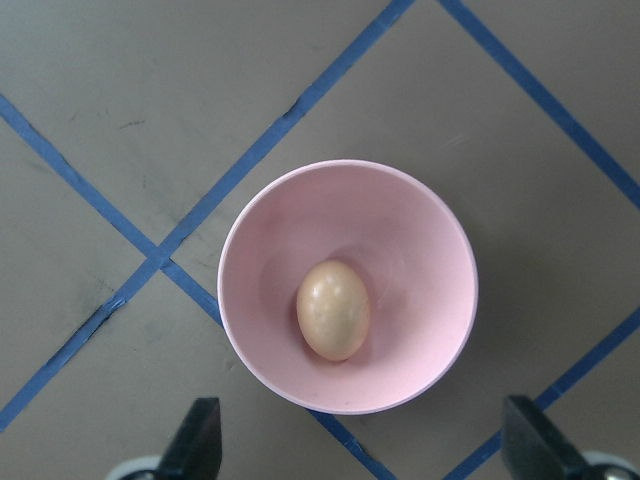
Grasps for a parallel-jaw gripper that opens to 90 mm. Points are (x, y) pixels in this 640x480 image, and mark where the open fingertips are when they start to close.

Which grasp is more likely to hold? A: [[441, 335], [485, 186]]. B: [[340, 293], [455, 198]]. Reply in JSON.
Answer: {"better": "B", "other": "finger_hits_object"}

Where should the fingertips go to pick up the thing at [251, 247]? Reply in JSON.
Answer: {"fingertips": [[320, 291], [364, 151]]}

